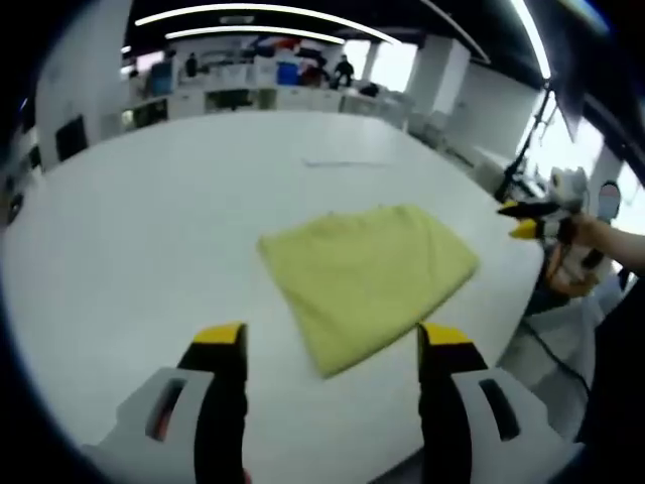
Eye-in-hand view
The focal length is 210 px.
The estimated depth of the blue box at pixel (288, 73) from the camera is 6.0 feet.
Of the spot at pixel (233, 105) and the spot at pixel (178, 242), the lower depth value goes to the spot at pixel (178, 242).
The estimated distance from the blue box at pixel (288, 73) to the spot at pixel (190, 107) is 3.7 feet.
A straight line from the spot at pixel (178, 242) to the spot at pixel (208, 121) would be 2.2 feet long.
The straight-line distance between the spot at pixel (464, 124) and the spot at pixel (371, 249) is 16.6 feet.
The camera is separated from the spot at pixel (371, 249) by 1.1 feet.
